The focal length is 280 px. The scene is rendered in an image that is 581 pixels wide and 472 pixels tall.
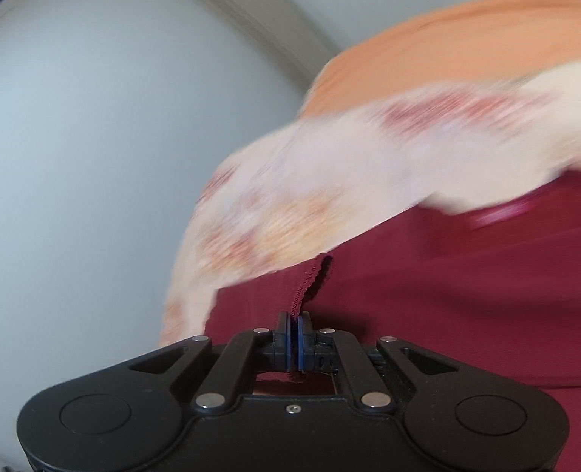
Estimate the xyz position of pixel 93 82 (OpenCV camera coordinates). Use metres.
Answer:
(-1.054, -0.842, 1.068)

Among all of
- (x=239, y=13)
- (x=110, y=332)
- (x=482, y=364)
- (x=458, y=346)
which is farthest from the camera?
(x=239, y=13)

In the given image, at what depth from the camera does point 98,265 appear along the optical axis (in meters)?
1.061

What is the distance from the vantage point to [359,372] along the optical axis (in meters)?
0.067

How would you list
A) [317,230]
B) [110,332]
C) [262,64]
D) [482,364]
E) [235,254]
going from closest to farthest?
[482,364] < [317,230] < [235,254] < [110,332] < [262,64]

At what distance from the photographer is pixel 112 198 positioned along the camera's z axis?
1148 millimetres

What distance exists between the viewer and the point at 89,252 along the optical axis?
1036mm

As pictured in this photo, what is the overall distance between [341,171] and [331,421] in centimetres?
34.2

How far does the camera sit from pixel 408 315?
0.735ft

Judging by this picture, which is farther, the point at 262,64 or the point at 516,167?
the point at 262,64

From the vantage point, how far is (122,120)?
3.951 ft

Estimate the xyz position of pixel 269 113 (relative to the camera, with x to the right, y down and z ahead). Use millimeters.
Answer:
(-165, -945, 2019)

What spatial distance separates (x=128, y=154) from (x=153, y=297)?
0.735 meters

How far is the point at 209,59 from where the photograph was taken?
165.7 cm

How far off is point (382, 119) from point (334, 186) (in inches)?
4.51

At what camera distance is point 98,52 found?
3.514 ft

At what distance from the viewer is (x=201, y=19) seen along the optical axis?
1.620m

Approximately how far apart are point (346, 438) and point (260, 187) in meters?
0.432

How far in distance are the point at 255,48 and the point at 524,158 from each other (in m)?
2.401

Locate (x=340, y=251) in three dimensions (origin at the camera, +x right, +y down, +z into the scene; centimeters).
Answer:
(5.5, 1.7, 31.2)

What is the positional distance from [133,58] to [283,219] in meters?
1.640

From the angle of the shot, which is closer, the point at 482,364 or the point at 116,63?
the point at 482,364
